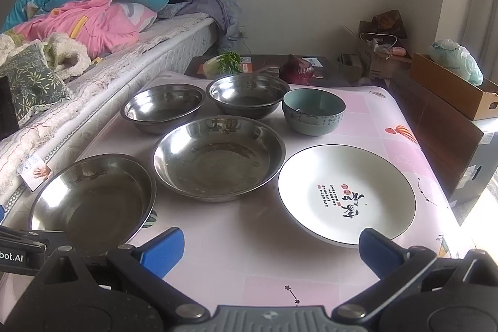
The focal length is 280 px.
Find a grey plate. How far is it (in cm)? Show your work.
Position in the image: (212, 158)
Edge pixels: (154, 165), (285, 152)
Span in pixels = sqrt((285 - 154)^2 + (165 - 152)^2) = 132 px
Actual span: about 18.8 cm
Distance from the camera = focal length * actual span / span in pixels = 280 * 18.8 / 132 = 39.9 cm
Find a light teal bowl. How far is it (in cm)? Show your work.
Position in the image: (308, 104)
Edge pixels: (282, 106), (342, 117)
Span in pixels = sqrt((342 - 282)^2 + (117 - 106)^2) = 61 px
Actual span: about 10.3 cm
Distance from the camera = focal length * actual span / span in pixels = 280 * 10.3 / 61 = 47.3 cm
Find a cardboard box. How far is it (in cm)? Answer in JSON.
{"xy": [482, 102], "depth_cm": 73.7}
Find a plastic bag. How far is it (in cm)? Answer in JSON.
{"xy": [447, 54], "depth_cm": 90.1}
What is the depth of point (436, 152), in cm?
96.3
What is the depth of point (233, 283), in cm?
26.6
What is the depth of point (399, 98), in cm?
113.0
